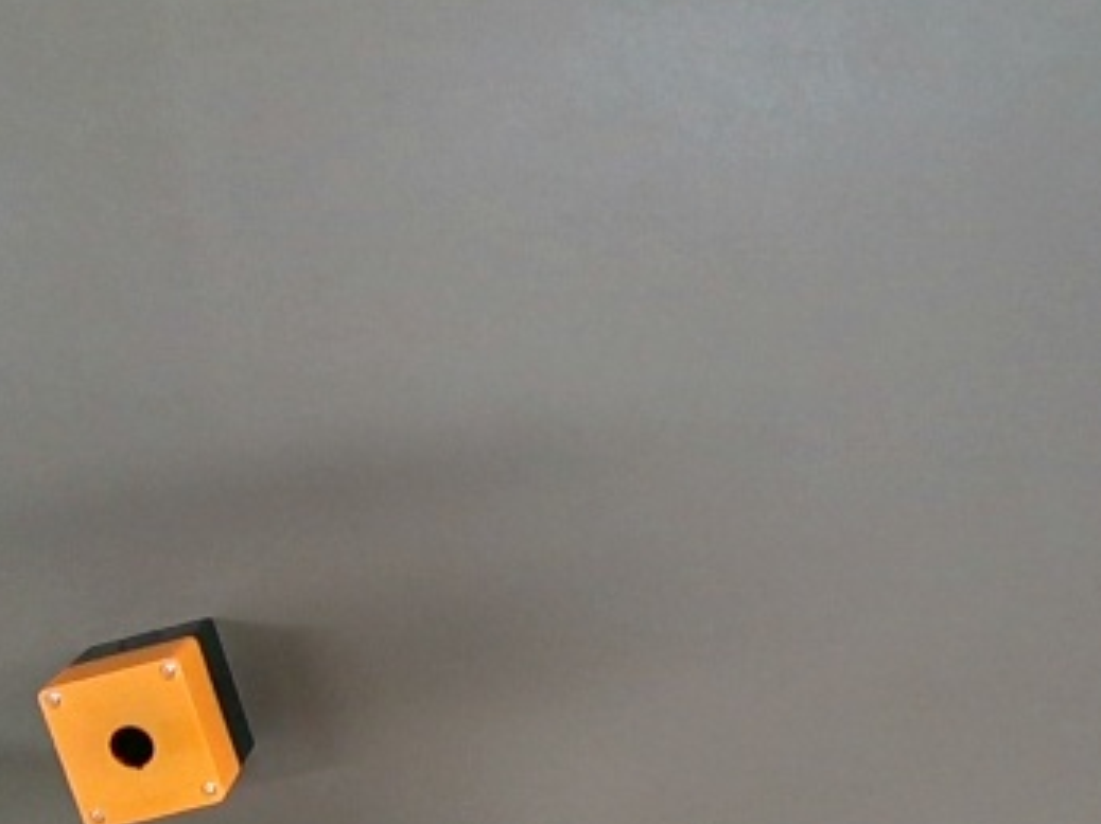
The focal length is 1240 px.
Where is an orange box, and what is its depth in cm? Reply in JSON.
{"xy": [147, 720], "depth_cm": 59.8}
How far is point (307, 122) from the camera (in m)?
0.603
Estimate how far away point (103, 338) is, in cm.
62.2
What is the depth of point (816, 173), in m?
0.613
